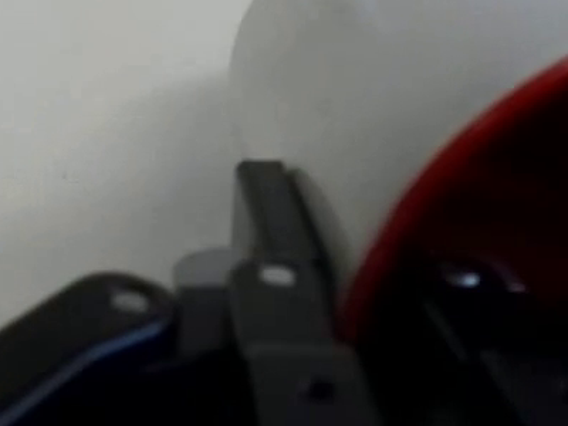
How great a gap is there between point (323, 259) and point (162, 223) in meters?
0.20

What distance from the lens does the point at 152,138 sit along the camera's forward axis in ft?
1.04

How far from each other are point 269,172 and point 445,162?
4.2 cm

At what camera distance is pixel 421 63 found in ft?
0.47

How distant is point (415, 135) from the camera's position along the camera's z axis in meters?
0.13

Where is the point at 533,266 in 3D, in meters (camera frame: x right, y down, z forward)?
(0.045, 0.009, 0.204)

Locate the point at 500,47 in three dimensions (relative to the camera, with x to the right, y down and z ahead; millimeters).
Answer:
(26, -21, 135)

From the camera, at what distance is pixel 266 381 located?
0.10 metres

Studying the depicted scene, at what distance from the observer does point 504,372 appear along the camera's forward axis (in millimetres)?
106

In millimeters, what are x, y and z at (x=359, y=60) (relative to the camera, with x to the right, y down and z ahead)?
(11, -23, 159)

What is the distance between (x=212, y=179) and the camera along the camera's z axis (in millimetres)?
330

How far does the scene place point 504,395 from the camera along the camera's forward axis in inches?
4.04

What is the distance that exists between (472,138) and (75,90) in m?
0.20

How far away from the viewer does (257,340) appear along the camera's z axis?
0.364 ft

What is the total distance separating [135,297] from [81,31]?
7.59 inches

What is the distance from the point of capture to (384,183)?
134 millimetres
